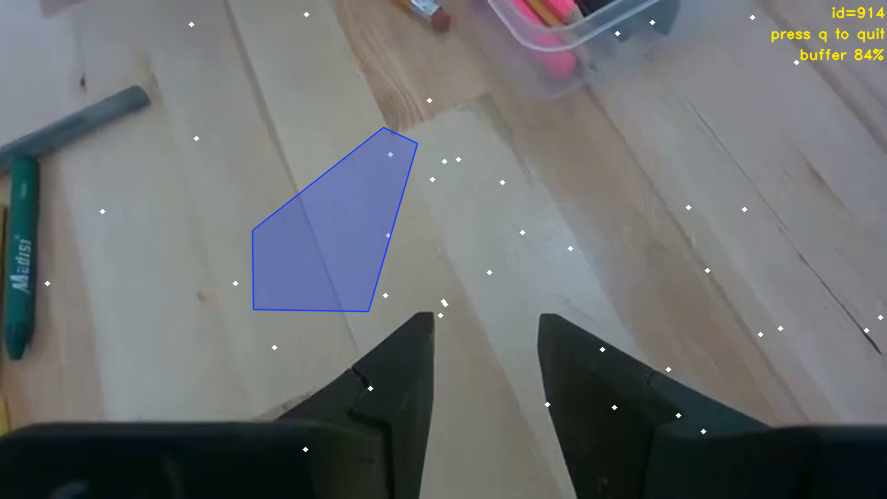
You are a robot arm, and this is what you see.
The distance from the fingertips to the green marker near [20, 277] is 0.194 m.
